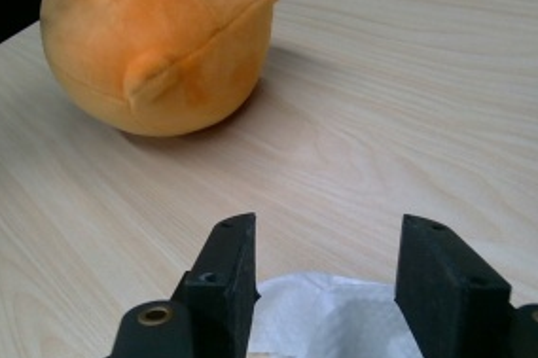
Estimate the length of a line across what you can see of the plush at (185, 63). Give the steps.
True size: about 12.0 cm
Edges: (50, 63), (264, 63)
Size in pixels = 264 - 50 = 214 px
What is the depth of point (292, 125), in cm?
25.4
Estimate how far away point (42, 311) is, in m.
0.21
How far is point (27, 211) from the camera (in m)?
0.27
